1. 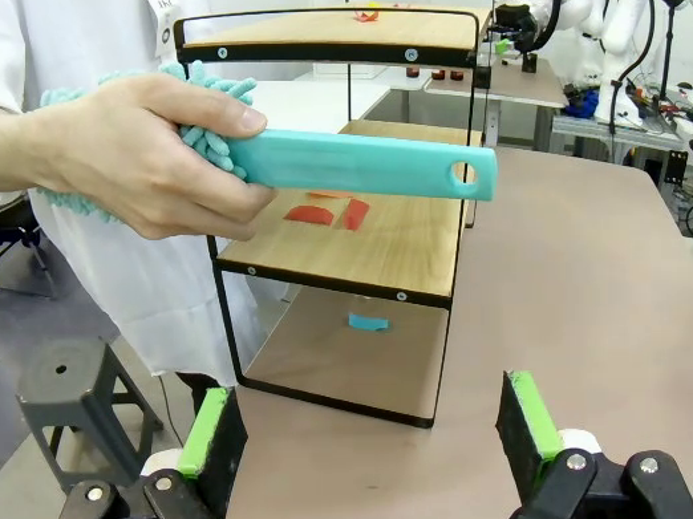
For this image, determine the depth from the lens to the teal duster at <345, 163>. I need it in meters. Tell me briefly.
Roughly 0.215 meters.

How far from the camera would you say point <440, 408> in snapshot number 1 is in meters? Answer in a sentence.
It's roughly 0.466 meters from the lens.

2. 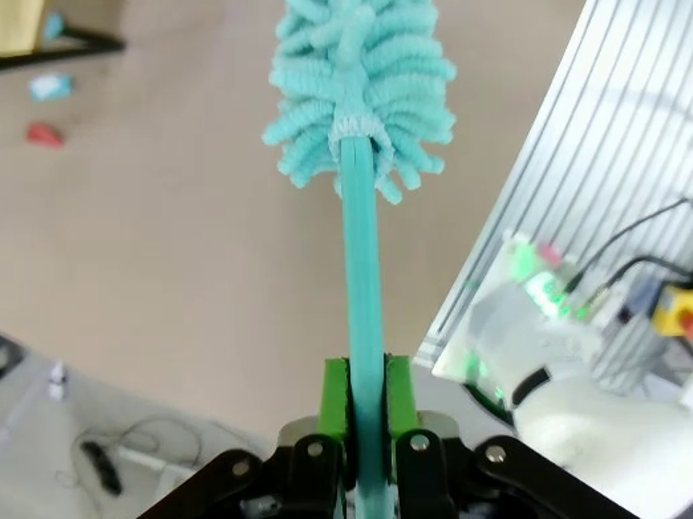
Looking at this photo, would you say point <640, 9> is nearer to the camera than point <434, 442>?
No

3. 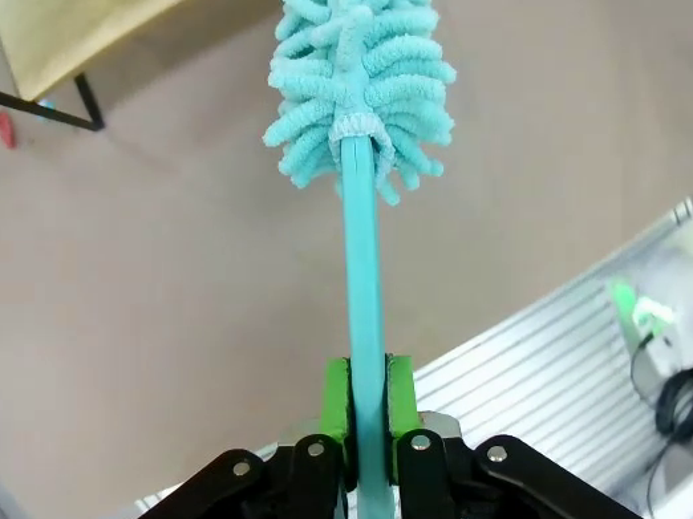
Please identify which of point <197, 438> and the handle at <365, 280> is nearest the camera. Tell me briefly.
Going with the handle at <365, 280>.

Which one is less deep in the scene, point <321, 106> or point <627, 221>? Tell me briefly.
Should be point <321, 106>.

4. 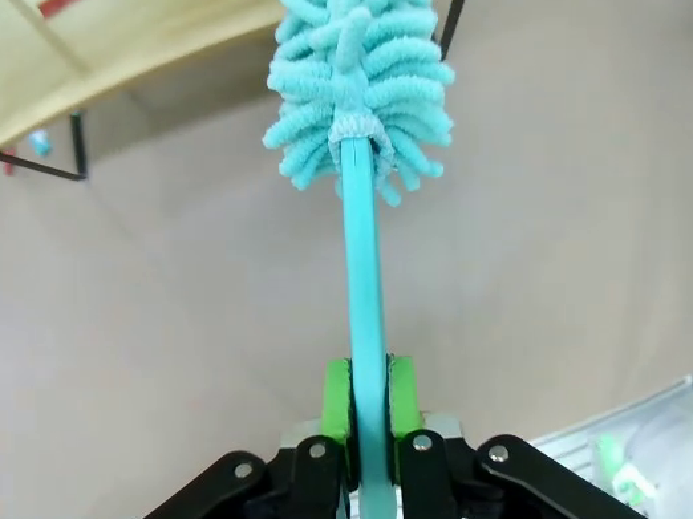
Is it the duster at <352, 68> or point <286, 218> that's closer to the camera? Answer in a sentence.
The duster at <352, 68> is the nearer one.

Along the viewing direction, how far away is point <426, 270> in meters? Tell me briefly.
0.458 meters.

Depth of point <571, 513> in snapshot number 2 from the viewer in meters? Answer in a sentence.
I'd say 0.080 meters.

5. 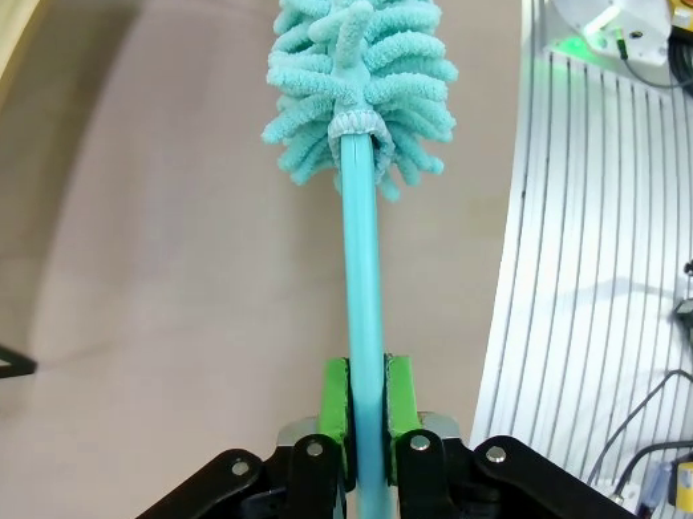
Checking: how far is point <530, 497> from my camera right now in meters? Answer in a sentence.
Its depth is about 0.087 meters.

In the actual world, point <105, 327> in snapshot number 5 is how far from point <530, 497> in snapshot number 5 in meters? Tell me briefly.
Looks like 0.385 meters.

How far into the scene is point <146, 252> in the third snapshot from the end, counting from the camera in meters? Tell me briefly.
Around 0.482 meters.

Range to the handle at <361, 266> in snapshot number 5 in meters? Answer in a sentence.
It's roughly 0.132 meters from the lens.

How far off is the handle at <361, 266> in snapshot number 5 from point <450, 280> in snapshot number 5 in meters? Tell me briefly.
Somewhere around 0.296 meters.

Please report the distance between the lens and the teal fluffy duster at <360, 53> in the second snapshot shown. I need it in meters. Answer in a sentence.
I'd estimate 0.135 meters.

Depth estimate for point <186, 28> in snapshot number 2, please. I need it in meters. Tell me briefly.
About 0.393 meters.

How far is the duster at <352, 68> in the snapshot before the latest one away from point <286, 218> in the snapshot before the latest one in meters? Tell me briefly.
Roughly 0.341 meters.

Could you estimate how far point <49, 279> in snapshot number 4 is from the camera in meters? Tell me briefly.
Maybe 0.480 meters.

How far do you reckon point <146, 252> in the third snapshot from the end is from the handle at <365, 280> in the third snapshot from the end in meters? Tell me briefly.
roughly 0.410 meters

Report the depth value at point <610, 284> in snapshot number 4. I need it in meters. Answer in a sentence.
Point <610, 284> in snapshot number 4 sits about 0.447 meters away.

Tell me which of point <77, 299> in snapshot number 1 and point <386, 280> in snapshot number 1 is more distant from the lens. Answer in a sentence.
The farther one is point <77, 299> in snapshot number 1.

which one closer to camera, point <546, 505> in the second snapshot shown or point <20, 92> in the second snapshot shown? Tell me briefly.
Should be point <546, 505> in the second snapshot shown.

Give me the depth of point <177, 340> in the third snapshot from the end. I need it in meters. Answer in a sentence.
The camera is 0.498 meters from point <177, 340> in the third snapshot from the end.

